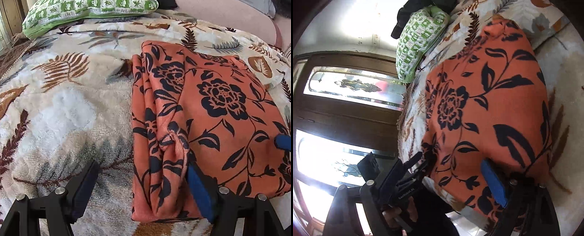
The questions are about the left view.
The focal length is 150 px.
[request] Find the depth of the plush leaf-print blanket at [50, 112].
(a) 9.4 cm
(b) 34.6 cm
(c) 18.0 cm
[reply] c
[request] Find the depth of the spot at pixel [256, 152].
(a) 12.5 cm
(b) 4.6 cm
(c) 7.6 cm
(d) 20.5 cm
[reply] a
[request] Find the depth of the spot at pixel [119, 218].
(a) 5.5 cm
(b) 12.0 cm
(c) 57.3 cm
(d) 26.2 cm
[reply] b
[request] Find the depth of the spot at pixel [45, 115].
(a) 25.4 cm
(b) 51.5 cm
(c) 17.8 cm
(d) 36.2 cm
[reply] c
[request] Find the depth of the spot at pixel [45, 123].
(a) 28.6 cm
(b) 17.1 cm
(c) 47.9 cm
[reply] b
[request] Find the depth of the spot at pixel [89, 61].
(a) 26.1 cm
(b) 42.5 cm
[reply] a
